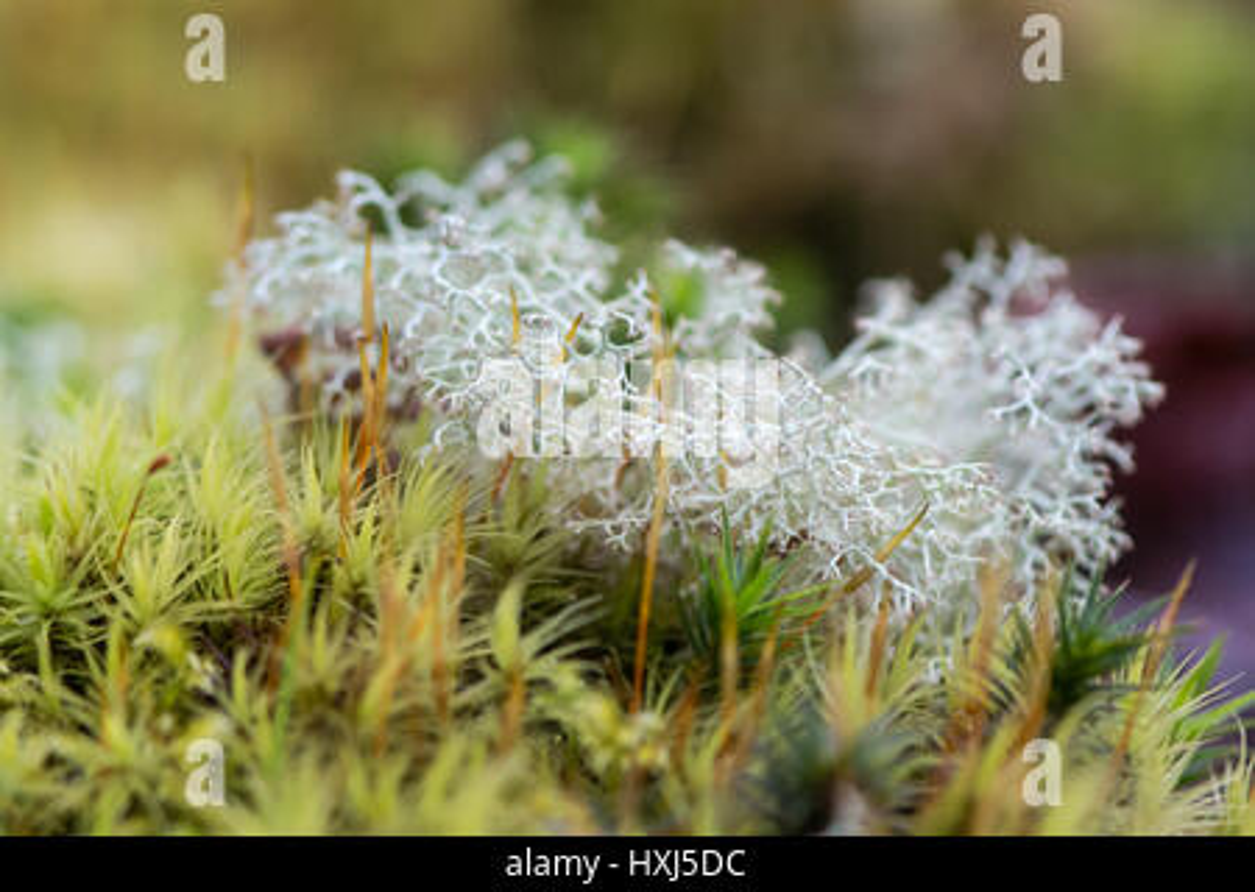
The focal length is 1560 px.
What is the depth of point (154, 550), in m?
0.11
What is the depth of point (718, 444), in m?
0.12
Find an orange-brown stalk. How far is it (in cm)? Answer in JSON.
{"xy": [656, 517], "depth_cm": 10.7}
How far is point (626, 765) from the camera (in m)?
0.10
